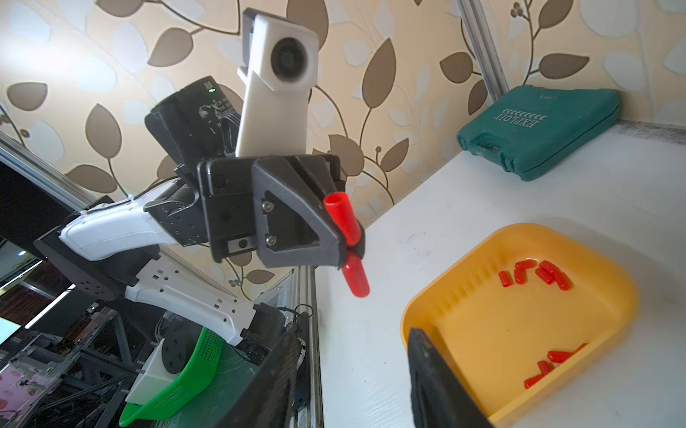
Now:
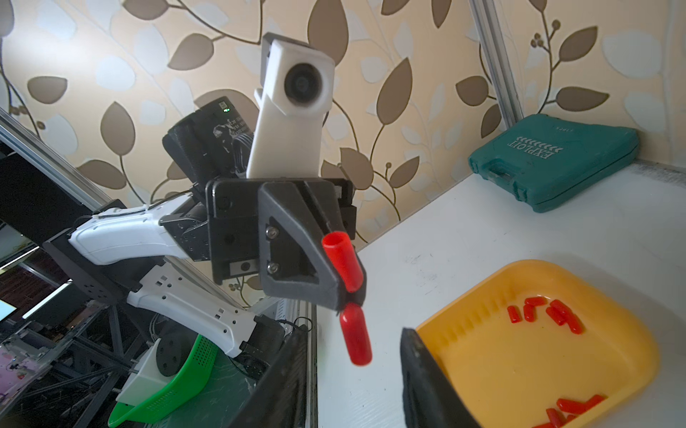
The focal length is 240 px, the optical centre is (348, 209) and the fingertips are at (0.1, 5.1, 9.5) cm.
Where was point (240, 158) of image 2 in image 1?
[229, 138]
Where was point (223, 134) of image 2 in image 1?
[209, 115]
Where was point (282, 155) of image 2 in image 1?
[271, 132]
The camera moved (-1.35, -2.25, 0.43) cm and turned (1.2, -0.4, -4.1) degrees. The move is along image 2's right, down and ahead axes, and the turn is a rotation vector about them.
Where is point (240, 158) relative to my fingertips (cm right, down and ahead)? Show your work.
Match in image 1: (229, 138)
Lens distortion: small
With the camera's turn undone = (229, 138) rotated by (-1.2, 0.4, 4.1) degrees = (237, 135)
Disparity in y = 135 − 158 = -23 px
Pixels from centre = 135 − 209 = -74 px
Depth = (focal length × move down − pixels from centre × move ahead) ÷ disparity = (240 × (-2.25) − (-74) × 0.43) ÷ (-23) = (-540 − (-31.82)) ÷ (-23) = -508.18 ÷ (-23) = 22.1 cm
Right of the camera ≈ -9.9 cm
Down from the camera ≈ -4.4 cm
Offset = (right, down, depth) − fingertips = (-9.9, -4.4, 22.1) − (0.1, 5.1, 9.5) = (-10.0, -9.5, 12.6) cm
Between the fingers? no
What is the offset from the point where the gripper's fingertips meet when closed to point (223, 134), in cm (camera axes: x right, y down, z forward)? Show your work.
Match in image 1: (209, 115)
Lens distortion: small
With the camera's turn undone = (209, 115) rotated by (-1.2, 0.4, 4.1) degrees = (219, 112)
Disparity in y = 112 − 134 = -22 px
Pixels from centre = 112 − 209 = -97 px
Depth = (focal length × move down − pixels from centre × move ahead) ÷ disparity = (240 × (-2.25) − (-97) × 0.43) ÷ (-22) = (-540 − (-41.71)) ÷ (-22) = -498.29 ÷ (-22) = 22.6 cm
Right of the camera ≈ -11.9 cm
Down from the camera ≈ -6.6 cm
Offset = (right, down, depth) − fingertips = (-11.9, -6.6, 22.6) − (0.1, 5.1, 9.5) = (-12.0, -11.7, 13.1) cm
Between the fingers? no
